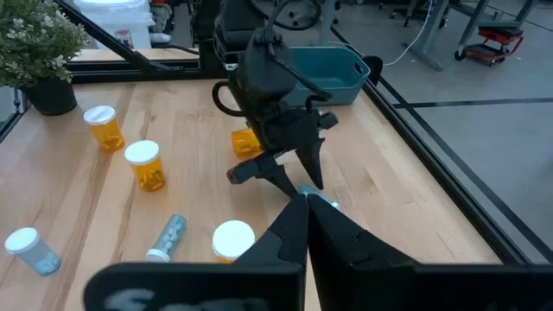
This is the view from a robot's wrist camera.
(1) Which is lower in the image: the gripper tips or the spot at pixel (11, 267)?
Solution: The spot at pixel (11, 267)
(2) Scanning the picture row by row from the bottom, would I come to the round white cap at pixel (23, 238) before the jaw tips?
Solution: Yes
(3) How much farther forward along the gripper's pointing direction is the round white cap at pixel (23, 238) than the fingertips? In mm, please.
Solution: 140 millimeters
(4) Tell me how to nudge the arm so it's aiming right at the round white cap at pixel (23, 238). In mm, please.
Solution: Left 271 millimeters; down 123 millimeters
